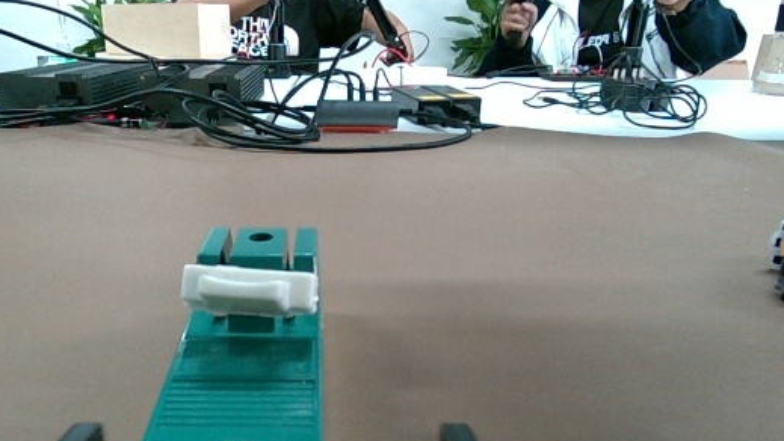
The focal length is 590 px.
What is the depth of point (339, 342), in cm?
23.8
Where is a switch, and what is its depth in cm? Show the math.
Pixel: (239, 384)
Opposite edges: (162, 388), (322, 388)
Size in the image = 322 - 162 = 160 px
Actual size: about 4.3 cm
Distance = focal length * actual size / size in the image = 590 * 4.3 / 160 = 15.9 cm
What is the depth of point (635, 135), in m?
0.67
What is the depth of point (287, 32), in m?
1.69
